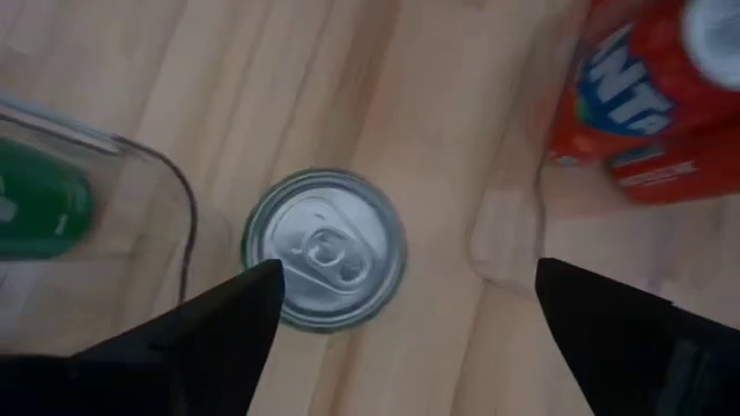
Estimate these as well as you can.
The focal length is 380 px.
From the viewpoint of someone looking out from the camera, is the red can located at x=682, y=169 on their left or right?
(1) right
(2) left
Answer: (1) right
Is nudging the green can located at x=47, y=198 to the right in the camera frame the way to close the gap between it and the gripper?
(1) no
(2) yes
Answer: (2) yes
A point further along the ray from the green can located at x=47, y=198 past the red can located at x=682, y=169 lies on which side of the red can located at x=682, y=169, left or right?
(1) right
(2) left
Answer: (1) right
